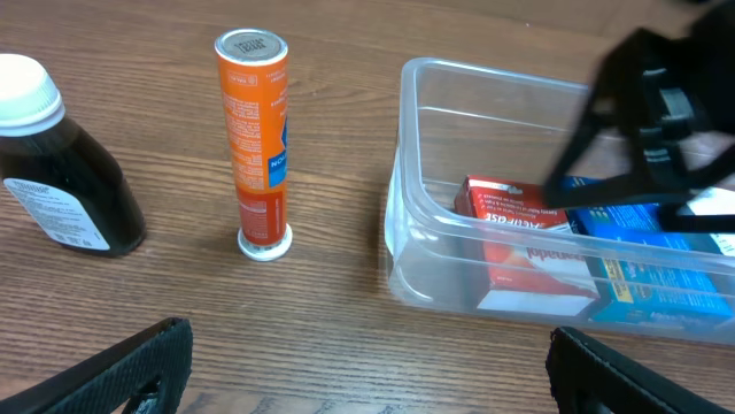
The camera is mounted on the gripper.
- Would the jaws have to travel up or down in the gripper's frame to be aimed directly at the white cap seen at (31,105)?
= up
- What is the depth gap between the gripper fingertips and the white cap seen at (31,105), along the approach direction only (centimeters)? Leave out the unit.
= 8.1
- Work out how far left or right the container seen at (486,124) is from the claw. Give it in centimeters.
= right by 8.2
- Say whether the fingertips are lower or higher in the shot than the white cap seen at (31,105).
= lower
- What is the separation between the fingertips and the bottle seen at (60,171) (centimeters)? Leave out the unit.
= 16.6
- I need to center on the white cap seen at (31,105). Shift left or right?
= left
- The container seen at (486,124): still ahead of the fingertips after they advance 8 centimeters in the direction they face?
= yes
